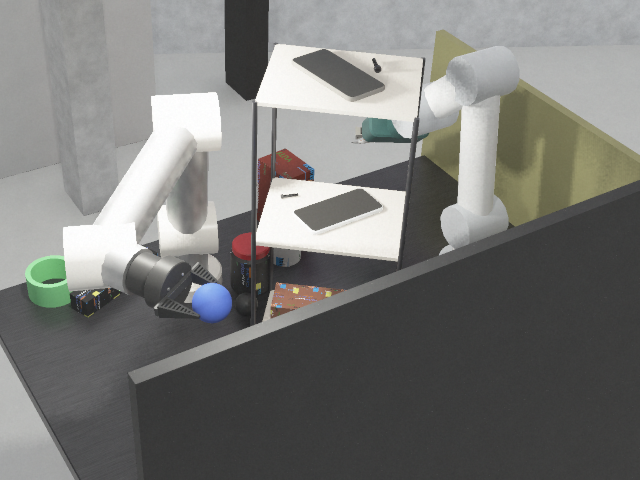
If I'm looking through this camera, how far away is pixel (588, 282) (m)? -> 1.49 meters
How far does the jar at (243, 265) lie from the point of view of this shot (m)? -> 1.89 meters
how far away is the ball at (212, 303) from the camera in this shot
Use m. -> 1.42 meters
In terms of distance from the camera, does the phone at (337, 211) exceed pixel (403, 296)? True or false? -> true
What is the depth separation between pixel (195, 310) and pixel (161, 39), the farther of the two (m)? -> 2.99 meters
